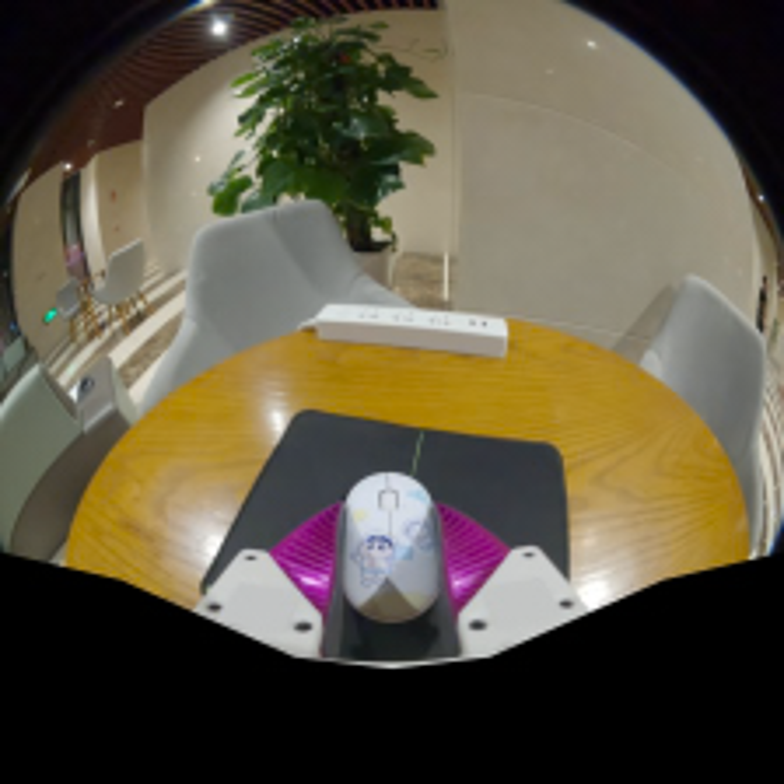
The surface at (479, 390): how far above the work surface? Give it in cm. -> Roughly 0.0 cm
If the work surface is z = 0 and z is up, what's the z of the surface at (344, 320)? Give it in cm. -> Roughly 2.8 cm
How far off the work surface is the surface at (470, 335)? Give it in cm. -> Roughly 2.4 cm
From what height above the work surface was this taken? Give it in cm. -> Roughly 20.0 cm
